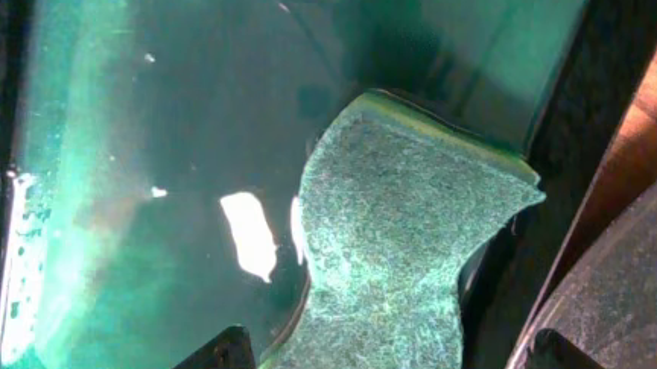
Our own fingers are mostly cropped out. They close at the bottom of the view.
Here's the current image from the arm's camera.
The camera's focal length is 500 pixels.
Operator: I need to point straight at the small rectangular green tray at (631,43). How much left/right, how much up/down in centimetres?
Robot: 7.0 to the right, then 4.5 up
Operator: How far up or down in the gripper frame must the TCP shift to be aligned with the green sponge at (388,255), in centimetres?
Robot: 2.0 down
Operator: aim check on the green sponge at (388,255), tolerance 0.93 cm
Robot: no
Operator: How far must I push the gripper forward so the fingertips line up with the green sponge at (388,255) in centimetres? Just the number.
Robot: 6.2
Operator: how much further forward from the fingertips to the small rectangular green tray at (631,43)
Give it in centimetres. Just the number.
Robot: 7.3
